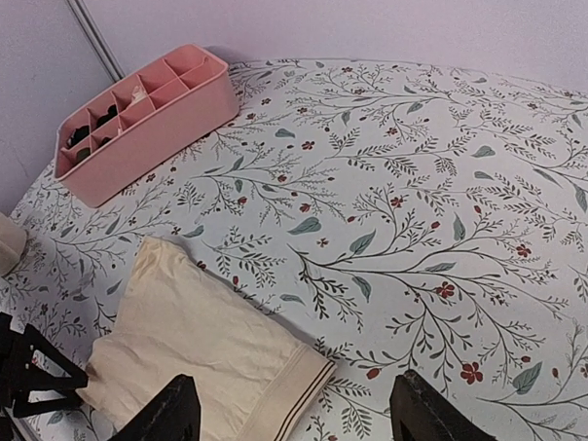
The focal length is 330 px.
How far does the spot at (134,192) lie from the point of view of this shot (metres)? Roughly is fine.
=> 0.45 m
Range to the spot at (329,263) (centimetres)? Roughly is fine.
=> 31 cm
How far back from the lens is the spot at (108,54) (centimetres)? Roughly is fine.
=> 72 cm
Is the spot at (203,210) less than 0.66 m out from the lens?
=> Yep
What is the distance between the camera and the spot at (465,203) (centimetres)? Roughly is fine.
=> 31 cm
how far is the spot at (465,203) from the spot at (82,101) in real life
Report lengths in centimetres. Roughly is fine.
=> 88 cm
